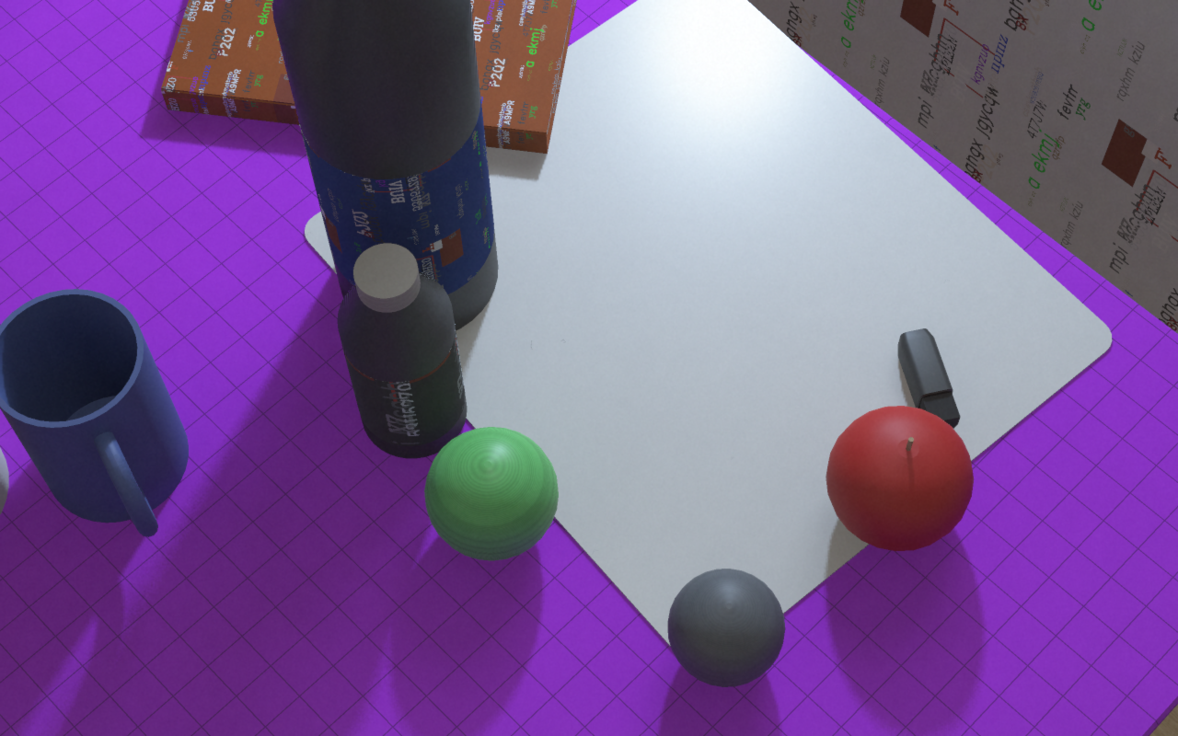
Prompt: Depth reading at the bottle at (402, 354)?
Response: roughly 91.5 centimetres

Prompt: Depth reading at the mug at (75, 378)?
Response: roughly 99.6 centimetres

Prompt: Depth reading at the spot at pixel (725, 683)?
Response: roughly 91.5 centimetres

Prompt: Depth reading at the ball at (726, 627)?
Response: roughly 90.1 centimetres

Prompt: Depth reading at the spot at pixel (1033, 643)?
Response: roughly 95.5 centimetres

